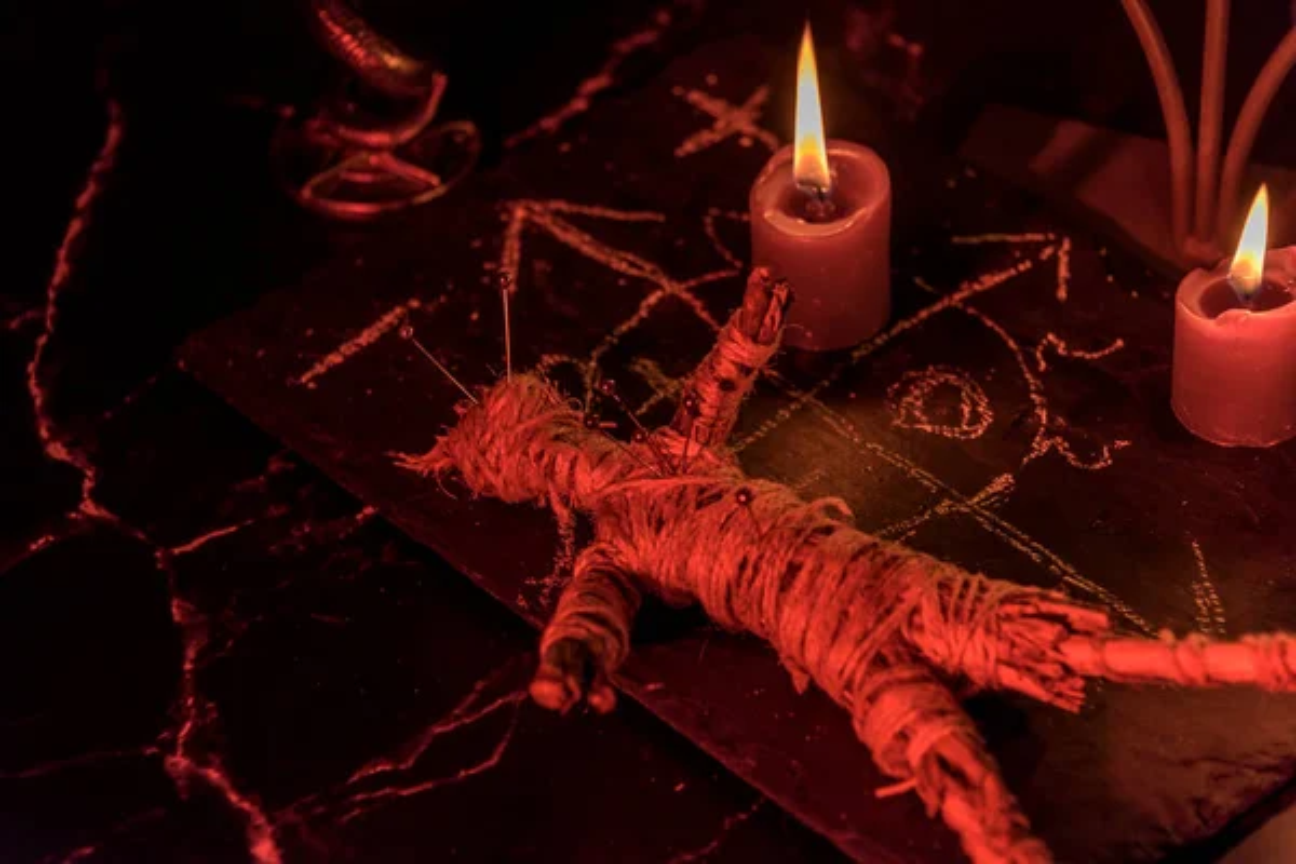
Estimate the camera's range to the lit candle near (824,227).
24.5 inches
Distance of the candle flame near (808,124) from the lens?
24.6 inches
How far is it from the candle flame near (808,124) over to the lit candle near (824,227)?
1.1 inches
Can you measure point (1232,662) to point (633,156)?
11.3 inches
Find which of point (633,156) and point (1232,662) lies farther from the camera.
point (633,156)
i need the depth for point (93,210)
29.4 inches
How far does point (1003,18) lie from the point of view of this shot?
28.9 inches
